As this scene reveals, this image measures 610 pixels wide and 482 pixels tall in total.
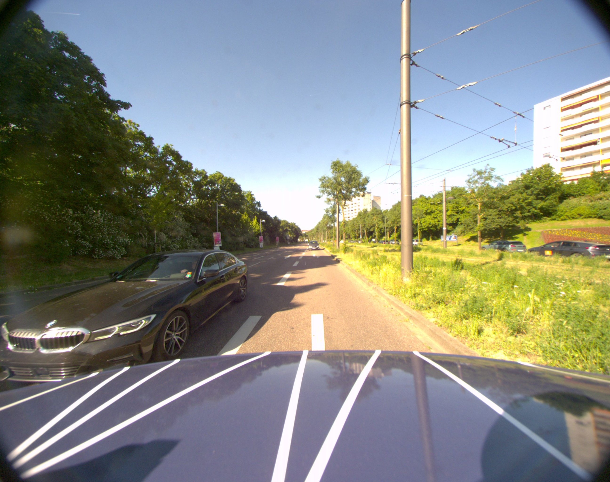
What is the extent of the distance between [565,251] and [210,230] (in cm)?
3417

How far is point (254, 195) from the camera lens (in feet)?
185

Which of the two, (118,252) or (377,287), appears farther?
(118,252)

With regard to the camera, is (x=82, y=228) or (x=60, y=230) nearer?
(x=60, y=230)

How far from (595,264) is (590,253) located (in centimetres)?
399

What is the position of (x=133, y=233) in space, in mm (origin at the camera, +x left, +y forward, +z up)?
(14264, 17664, 818)

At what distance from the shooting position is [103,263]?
560 inches

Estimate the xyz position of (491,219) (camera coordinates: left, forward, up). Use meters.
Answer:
(-27.89, 32.24, 3.52)

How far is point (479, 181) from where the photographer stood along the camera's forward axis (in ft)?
63.5

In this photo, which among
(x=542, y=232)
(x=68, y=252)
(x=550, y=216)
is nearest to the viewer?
(x=68, y=252)

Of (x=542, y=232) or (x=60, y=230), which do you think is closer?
(x=60, y=230)

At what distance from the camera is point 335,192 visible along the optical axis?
20632mm

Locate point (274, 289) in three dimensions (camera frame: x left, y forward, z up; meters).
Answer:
(1.14, 7.64, -1.64)

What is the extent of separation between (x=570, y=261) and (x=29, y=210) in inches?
1171

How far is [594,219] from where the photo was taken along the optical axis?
3180 cm

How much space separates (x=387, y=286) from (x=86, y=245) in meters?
17.7

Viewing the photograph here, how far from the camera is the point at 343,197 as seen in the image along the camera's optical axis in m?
19.1

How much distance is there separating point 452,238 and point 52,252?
159 ft

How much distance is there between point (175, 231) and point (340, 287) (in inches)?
852

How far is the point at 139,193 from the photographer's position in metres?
20.1

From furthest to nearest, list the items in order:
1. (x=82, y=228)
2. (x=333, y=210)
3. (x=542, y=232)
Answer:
(x=542, y=232) → (x=333, y=210) → (x=82, y=228)

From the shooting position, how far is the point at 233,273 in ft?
17.7

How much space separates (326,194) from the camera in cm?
2057
